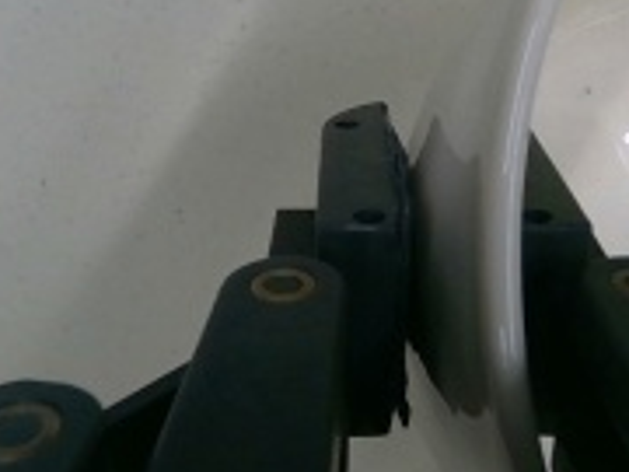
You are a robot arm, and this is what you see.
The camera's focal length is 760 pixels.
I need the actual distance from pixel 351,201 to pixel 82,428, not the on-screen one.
Estimated: 39 millimetres.
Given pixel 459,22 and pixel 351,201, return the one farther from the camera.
Farther: pixel 459,22
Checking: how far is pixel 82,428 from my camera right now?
Somewhere near 63 millimetres.
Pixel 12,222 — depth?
Pixel 12,222 sits about 141 millimetres away.
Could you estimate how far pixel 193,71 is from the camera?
Around 140 millimetres.
